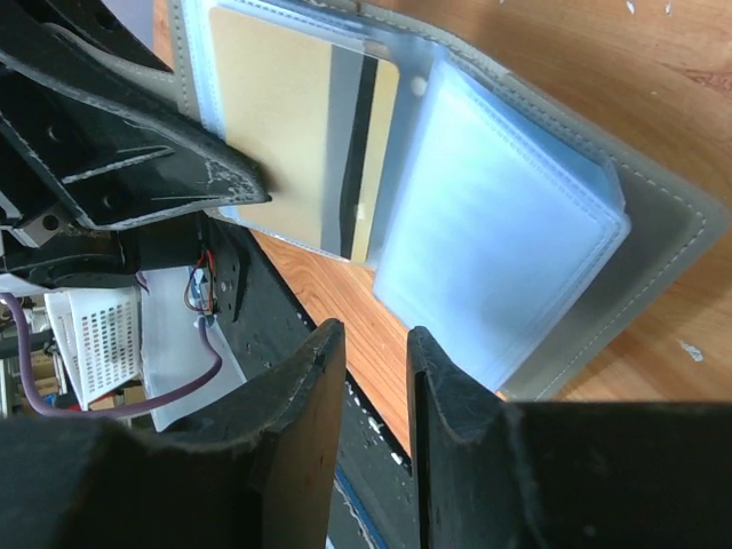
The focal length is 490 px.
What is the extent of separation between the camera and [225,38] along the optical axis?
0.136 metres

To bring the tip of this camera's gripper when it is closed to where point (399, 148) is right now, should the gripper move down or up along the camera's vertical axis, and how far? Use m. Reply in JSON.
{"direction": "up", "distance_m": 0.054}

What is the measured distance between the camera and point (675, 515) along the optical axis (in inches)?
1.13

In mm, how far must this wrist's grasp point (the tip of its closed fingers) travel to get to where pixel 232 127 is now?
80

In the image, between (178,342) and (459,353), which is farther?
(178,342)

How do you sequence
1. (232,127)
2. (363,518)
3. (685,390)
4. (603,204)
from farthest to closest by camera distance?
(363,518), (232,127), (685,390), (603,204)

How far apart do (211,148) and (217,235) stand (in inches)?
10.99

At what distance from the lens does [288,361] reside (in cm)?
10.9

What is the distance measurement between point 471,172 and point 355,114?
4.1cm

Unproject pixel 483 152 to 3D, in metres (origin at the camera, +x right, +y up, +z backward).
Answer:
(0.028, 0.029, -0.116)

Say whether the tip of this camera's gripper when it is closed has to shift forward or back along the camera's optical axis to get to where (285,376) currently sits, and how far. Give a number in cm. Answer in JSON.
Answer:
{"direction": "back", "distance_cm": 4.9}

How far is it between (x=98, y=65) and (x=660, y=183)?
172mm

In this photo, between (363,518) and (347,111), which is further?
(363,518)

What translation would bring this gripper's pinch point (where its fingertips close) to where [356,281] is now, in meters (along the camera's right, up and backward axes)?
(-0.008, 0.013, -0.121)

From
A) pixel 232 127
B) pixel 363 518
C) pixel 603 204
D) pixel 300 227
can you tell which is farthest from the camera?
pixel 363 518

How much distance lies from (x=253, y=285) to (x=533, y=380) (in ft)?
0.933

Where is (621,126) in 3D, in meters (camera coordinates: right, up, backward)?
(0.074, 0.043, -0.137)

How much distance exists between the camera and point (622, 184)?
0.331ft

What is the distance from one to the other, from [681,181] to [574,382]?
86mm

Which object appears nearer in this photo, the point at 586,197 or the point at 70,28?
the point at 586,197

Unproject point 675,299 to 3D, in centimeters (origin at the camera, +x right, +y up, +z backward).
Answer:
(8.6, -0.7, -13.1)

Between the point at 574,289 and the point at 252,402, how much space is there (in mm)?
76

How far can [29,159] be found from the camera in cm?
18.3

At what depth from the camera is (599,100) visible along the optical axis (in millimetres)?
141

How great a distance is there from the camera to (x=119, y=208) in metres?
0.201

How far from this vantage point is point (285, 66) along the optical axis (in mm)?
137

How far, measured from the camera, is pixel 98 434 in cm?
3.5
